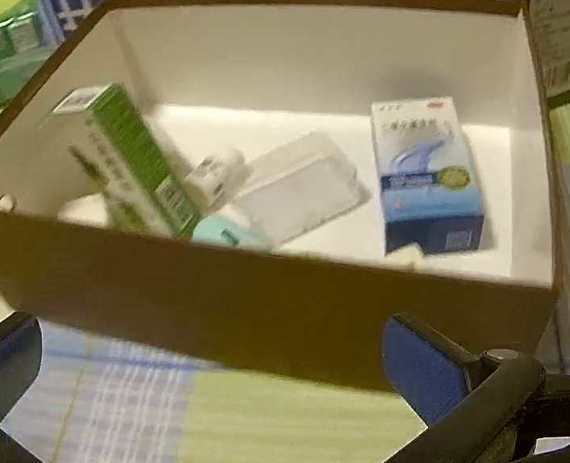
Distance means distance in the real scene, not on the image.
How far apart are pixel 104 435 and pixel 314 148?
274mm

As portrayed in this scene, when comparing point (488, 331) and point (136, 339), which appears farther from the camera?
point (136, 339)

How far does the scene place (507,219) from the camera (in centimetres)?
40.9

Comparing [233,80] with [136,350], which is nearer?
[136,350]

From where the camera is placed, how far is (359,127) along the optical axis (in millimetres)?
491

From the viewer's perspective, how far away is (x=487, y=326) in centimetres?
26.1

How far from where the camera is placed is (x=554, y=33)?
0.420m

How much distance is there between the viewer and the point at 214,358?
1.175 ft

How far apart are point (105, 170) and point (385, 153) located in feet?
0.624

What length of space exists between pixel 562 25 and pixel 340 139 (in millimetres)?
207

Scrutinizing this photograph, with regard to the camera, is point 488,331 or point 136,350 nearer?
point 488,331

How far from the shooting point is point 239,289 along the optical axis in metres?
0.288

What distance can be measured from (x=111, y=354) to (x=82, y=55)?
0.240 meters

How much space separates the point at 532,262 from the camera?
1.002 feet

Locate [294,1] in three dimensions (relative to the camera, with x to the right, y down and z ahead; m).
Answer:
(0.010, -0.173, 0.429)

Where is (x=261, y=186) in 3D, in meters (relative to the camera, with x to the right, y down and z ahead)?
(-0.018, -0.035, 0.460)

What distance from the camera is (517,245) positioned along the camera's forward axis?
0.370 m
